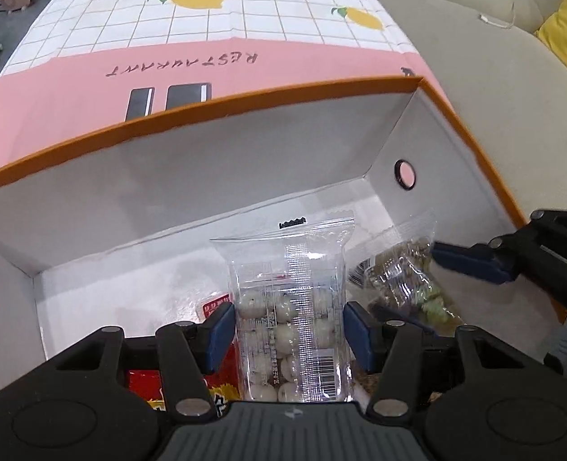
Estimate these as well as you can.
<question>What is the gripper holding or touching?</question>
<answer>The gripper's fingers are around a clear plastic bag with pale round items in it.</answer>
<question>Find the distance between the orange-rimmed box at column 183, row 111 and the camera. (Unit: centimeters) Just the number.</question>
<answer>14.1</answer>
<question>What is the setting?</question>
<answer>Inside a white, open-topped box or bin</answer>
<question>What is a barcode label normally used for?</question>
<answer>Scanning to identify a product</answer>
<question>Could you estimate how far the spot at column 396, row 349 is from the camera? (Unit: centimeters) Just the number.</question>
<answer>8.4</answer>
